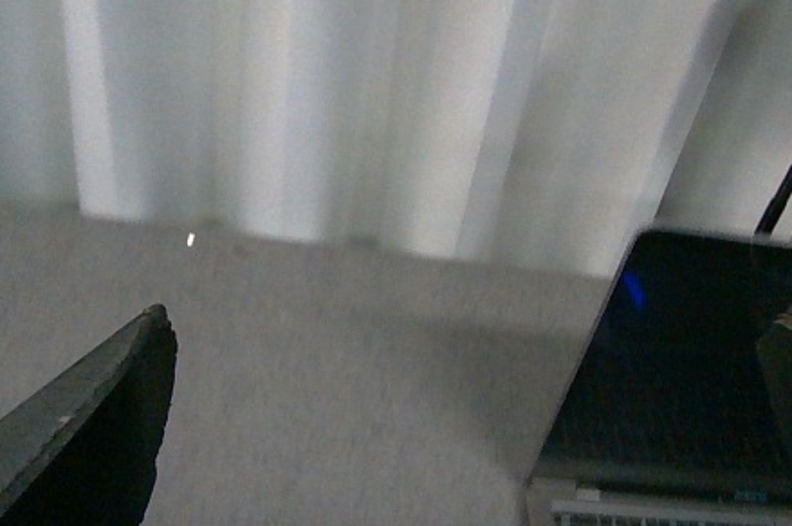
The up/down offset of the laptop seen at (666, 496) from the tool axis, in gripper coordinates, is 33.0 cm down.
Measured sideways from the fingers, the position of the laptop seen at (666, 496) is 15.9 cm to the right.
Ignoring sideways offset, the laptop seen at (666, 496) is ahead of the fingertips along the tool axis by 21.5 cm.
